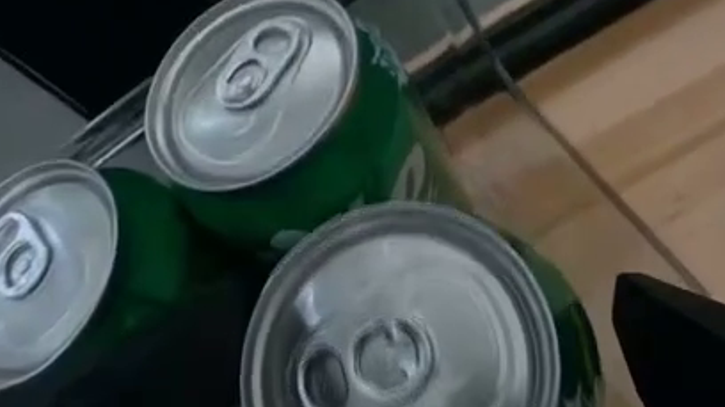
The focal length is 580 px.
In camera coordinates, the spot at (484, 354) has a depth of 8.5 cm.
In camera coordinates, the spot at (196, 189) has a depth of 12.0 cm.
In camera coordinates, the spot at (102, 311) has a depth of 11.5 cm.
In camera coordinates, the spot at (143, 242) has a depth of 12.4 cm.
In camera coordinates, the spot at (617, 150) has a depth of 22.2 cm.
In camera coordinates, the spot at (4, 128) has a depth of 190.1 cm.
